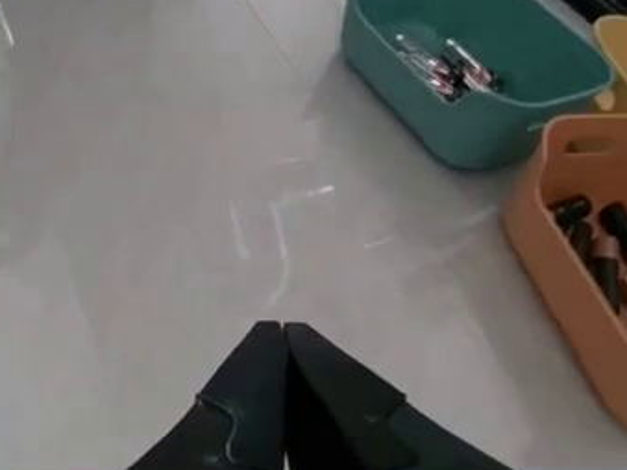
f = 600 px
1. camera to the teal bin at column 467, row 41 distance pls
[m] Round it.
about 0.43 m
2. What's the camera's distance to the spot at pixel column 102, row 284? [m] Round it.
about 0.26 m
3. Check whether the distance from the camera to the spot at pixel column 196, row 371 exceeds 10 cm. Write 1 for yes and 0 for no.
1
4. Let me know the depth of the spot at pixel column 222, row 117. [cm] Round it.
about 34 cm
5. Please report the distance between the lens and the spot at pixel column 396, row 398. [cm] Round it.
about 8 cm
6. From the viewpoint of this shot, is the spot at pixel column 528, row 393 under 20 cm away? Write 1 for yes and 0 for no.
0
